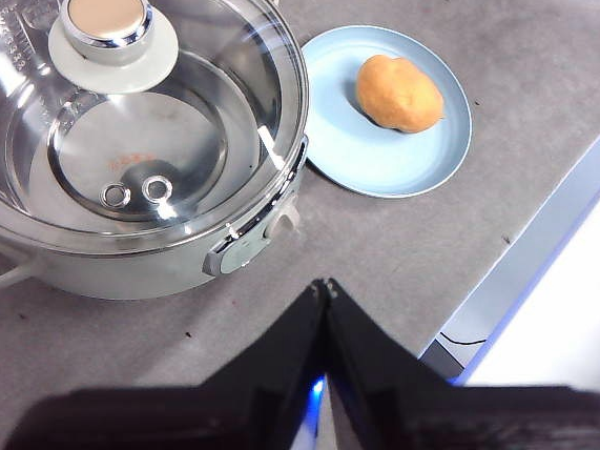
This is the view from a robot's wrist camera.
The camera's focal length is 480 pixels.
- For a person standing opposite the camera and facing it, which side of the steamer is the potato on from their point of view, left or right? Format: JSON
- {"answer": "left"}
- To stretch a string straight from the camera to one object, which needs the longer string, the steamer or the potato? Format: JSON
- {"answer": "the potato"}
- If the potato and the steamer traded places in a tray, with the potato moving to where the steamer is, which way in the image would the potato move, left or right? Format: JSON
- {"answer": "left"}
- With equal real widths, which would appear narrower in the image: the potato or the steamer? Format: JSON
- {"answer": "the potato"}
